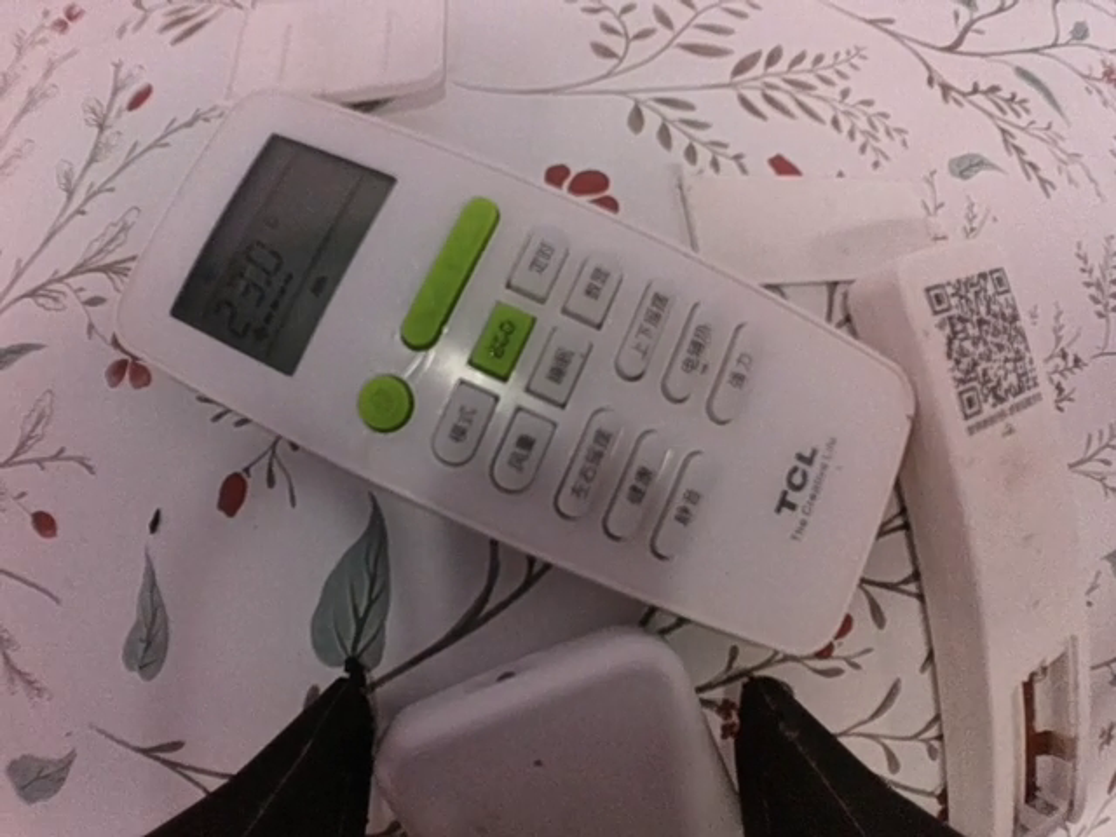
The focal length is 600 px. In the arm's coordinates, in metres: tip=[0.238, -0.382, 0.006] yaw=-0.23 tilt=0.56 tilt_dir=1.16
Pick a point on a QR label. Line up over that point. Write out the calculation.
QR label: pixel (973, 309)
Where the gripper would land: (555, 711)
Error right in the picture ≈ 0.077 m
Error up in the picture ≈ 0.070 m
Picture right, in the arm's axes = (cos(yaw), sin(yaw)) = (cos(-0.23), sin(-0.23)) = (0.974, -0.228)
Picture up, in the arm's axes = (-sin(yaw), cos(yaw)) = (0.228, 0.974)
Move = error right × picture right + error up × picture up = 0.077 × (0.974, -0.228) + 0.070 × (0.228, 0.974) = (0.091, 0.051) m
Goal = tip + move = (0.238, -0.382) + (0.091, 0.051) = (0.329, -0.331) m
Distance to move = √(0.091² + 0.051²) = 0.104 m
Lined up to begin with (within 0.02 m)? 0.104 ≥ 0.02, so no
